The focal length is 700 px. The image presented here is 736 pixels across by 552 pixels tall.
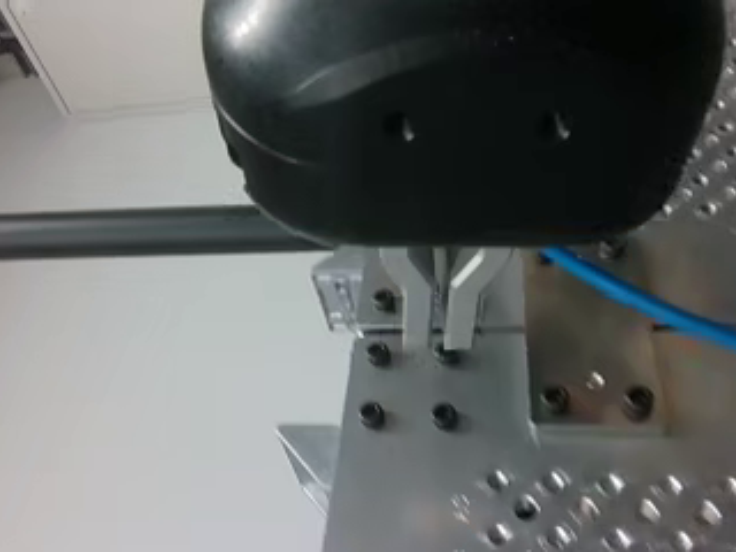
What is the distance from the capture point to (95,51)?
62.96 inches

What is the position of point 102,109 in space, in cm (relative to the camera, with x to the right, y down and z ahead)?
(-63.8, -40.1, 172.0)

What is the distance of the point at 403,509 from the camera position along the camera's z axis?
253 mm

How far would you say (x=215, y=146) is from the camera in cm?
158.8

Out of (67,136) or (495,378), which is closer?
(495,378)

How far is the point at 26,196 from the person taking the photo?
1.573 meters

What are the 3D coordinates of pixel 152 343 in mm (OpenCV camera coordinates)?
(-373, 118, 1222)

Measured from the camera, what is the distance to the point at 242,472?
1020mm

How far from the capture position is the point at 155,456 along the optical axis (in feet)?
3.503

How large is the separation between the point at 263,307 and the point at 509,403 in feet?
3.260

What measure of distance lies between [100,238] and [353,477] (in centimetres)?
25.2

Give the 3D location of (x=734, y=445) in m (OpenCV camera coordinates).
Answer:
(0.132, 0.061, 0.248)

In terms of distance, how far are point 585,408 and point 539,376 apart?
0.022 m

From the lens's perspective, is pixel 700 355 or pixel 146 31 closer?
pixel 700 355

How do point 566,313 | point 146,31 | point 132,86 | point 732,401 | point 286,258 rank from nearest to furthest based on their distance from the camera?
point 732,401
point 566,313
point 286,258
point 146,31
point 132,86

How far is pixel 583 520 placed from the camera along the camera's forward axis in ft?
0.783

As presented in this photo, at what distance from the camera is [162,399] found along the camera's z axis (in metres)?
1.138

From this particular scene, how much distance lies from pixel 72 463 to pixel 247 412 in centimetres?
27.7

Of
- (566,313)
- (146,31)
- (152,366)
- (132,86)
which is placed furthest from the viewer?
(132,86)

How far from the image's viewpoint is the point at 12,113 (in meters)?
1.811

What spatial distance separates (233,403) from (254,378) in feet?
0.174

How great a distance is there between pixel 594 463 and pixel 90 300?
1.226 metres

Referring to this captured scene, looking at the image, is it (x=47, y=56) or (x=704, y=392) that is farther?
(x=47, y=56)
